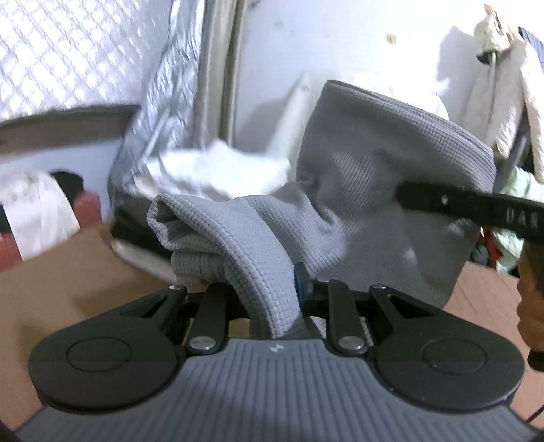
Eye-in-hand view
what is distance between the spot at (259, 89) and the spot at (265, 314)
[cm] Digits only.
130.8

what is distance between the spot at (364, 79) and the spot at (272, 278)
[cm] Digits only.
112.4

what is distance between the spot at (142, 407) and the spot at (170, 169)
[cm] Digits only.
57.8

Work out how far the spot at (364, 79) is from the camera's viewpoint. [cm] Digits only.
93.5

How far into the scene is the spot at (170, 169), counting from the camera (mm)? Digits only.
552

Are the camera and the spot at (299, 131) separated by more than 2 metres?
no

